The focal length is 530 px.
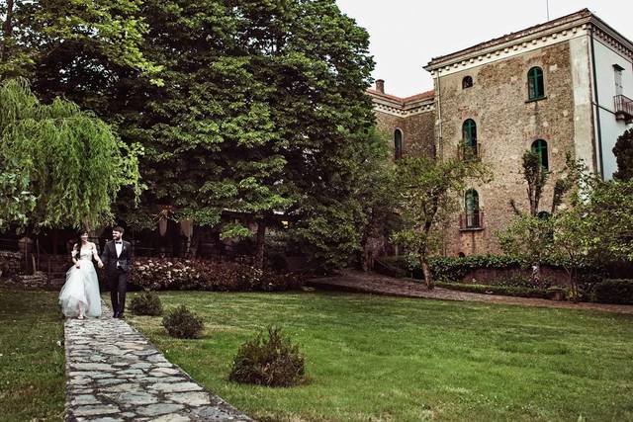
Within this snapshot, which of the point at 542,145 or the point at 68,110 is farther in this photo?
the point at 542,145

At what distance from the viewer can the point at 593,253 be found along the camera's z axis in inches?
637

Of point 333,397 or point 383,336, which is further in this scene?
point 383,336

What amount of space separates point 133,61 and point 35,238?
30.6 ft

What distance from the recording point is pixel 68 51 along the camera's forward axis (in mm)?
19250

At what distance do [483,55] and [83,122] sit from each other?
24691 mm

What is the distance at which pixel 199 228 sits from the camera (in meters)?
22.8

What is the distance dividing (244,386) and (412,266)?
964 inches

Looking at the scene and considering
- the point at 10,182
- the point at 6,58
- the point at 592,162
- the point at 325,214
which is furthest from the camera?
the point at 592,162

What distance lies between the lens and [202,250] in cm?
2545

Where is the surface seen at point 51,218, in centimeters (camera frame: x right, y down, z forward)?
(-558, 17, 1112)

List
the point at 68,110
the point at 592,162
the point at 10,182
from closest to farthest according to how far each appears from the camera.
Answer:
the point at 10,182, the point at 68,110, the point at 592,162

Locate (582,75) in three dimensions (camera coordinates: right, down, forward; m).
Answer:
(13.26, -6.77, 26.31)

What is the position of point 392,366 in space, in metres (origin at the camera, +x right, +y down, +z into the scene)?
(1.00, 2.06, 6.98)

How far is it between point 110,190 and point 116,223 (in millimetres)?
7836

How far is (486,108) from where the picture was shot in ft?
99.0

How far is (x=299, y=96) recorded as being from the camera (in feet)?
70.5

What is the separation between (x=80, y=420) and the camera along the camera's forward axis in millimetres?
4047

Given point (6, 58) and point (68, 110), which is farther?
point (6, 58)

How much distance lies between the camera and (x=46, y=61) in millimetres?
19500

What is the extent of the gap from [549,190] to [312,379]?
80.6ft

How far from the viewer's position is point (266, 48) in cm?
2272

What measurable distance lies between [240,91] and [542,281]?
15436mm
